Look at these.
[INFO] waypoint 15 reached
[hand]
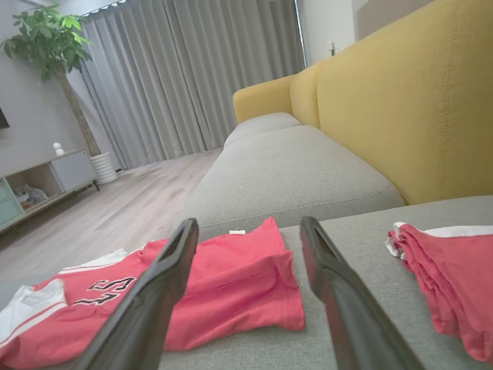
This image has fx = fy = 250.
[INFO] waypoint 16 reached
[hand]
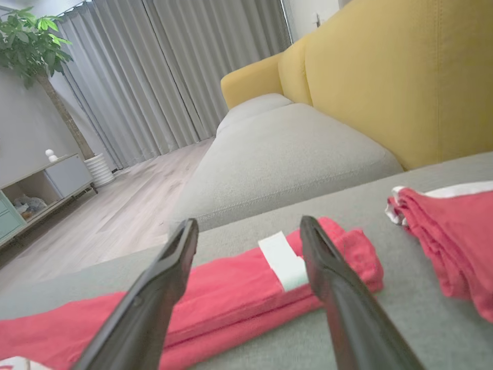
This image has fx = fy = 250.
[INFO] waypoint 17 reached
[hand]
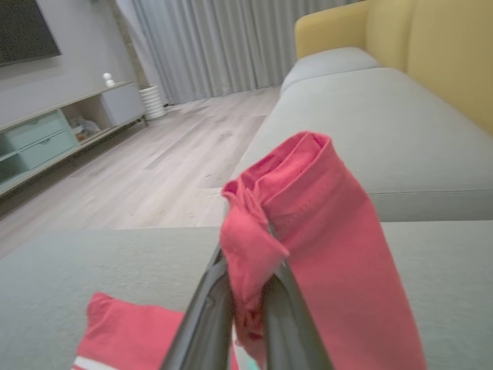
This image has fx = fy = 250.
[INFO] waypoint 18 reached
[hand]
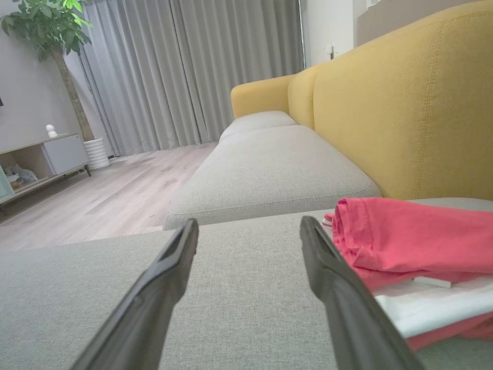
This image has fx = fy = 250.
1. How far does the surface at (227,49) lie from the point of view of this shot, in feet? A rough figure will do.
~11 ft.
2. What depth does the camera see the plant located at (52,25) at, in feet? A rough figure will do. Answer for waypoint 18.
~9 ft.
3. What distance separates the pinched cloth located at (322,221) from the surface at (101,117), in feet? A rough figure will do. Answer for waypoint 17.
~9 ft.
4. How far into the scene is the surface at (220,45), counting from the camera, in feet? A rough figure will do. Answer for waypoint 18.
~11 ft.
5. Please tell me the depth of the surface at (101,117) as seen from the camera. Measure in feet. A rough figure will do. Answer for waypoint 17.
~8 ft.
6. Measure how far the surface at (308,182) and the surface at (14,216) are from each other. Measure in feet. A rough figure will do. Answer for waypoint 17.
~7 ft.
